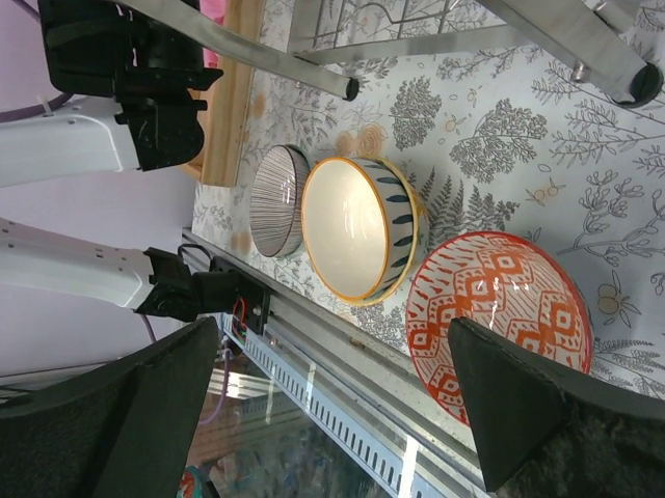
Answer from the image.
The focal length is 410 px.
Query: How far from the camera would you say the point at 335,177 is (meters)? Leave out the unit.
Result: 0.326
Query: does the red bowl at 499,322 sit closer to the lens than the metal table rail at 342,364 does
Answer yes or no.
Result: Yes.
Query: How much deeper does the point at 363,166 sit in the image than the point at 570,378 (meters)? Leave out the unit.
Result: 0.211
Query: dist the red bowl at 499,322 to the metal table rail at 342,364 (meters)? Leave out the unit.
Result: 0.199
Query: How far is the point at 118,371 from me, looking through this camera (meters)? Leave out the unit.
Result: 0.080
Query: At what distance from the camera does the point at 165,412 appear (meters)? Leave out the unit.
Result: 0.079
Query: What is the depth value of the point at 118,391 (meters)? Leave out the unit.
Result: 0.069
